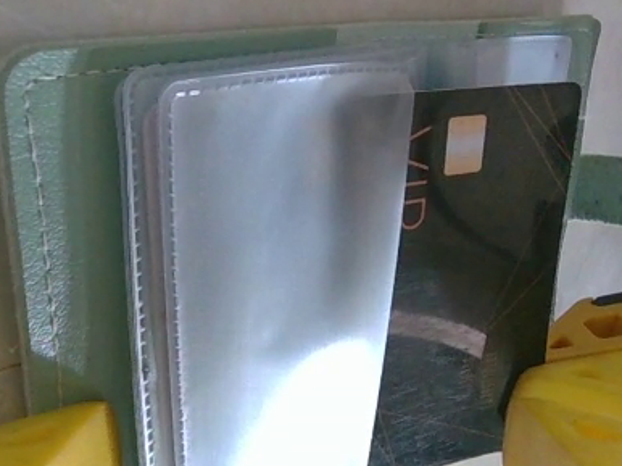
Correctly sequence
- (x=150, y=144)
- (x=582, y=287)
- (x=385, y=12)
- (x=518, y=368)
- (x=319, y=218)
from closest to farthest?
(x=150, y=144), (x=319, y=218), (x=385, y=12), (x=518, y=368), (x=582, y=287)

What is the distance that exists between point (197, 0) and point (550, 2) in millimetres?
117

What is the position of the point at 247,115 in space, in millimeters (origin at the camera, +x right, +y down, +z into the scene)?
(-9, -16, 87)

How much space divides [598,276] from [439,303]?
0.150m

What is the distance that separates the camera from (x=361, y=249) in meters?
0.111

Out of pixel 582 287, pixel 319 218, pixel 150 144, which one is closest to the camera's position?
pixel 150 144

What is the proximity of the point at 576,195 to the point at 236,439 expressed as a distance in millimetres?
138

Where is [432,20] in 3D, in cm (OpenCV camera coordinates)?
(2.6, -4.6, 13.3)

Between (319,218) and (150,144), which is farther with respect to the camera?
(319,218)

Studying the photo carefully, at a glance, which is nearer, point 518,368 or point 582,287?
point 518,368

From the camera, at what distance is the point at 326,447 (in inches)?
4.74

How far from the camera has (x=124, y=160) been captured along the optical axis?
7.9cm

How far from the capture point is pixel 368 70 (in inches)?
4.00

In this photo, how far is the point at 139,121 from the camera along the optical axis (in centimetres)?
7.8

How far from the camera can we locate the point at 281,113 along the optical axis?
3.58 inches

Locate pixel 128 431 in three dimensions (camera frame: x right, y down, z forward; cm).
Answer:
(-2.7, 2.9, 9.4)

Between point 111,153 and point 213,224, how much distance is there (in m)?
0.017

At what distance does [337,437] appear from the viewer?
0.400 ft

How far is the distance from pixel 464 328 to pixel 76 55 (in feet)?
0.303

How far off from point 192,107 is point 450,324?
7.4 cm

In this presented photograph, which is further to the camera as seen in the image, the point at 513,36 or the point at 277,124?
the point at 513,36

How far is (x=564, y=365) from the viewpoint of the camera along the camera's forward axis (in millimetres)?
144

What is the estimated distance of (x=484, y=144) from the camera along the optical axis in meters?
0.120
